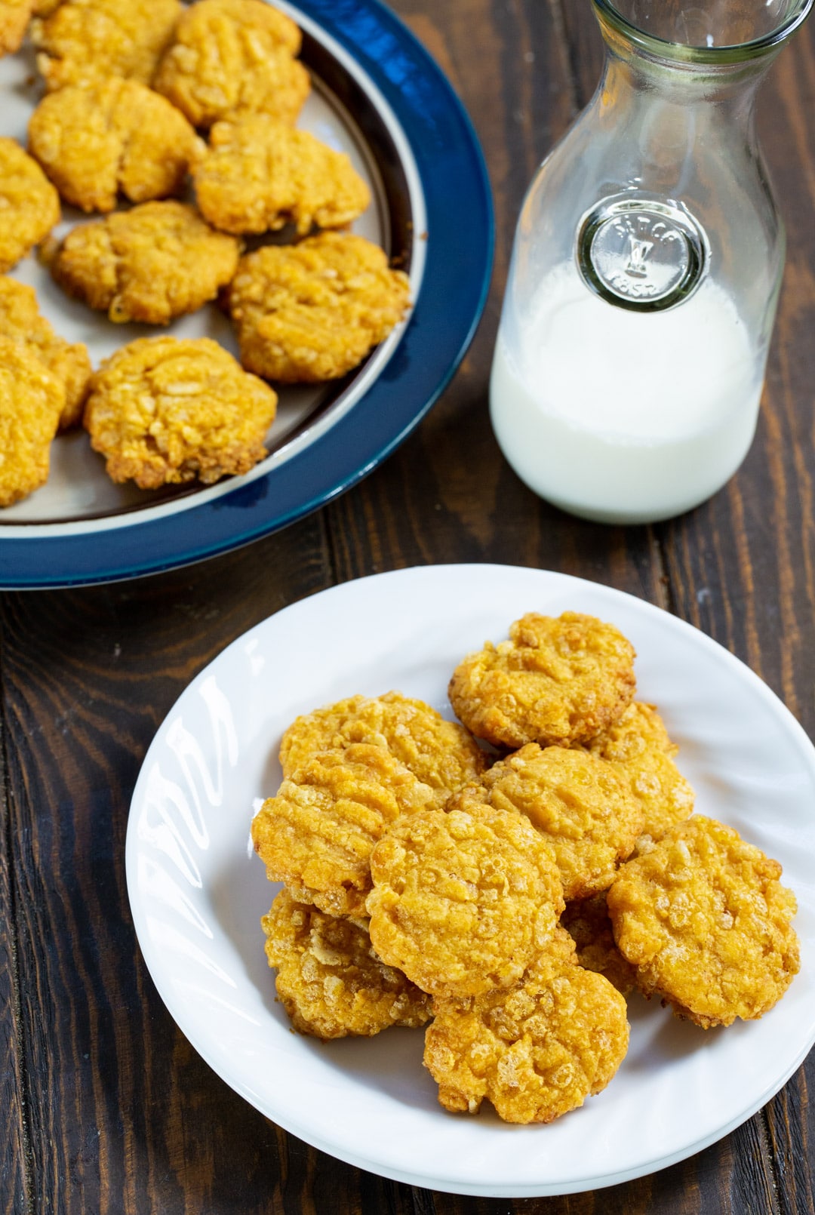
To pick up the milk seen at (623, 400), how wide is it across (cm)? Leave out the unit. 8.6
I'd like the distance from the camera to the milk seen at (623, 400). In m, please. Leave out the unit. 0.606
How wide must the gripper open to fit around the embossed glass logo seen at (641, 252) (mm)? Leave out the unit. 41
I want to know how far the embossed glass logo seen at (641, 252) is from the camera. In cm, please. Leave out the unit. 58.8
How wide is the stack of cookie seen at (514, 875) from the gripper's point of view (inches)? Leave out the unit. 6.1
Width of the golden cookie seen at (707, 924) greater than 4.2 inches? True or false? false
